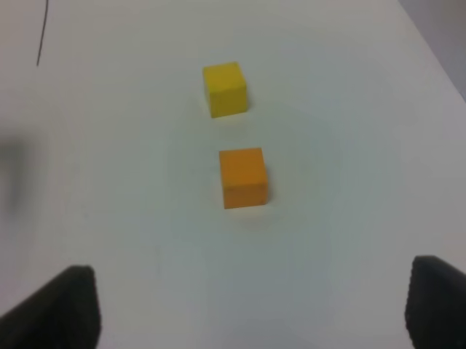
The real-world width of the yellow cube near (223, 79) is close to 0.04 metres.
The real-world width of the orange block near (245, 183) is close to 0.04 metres.
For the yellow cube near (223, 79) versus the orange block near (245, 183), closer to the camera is the orange block.
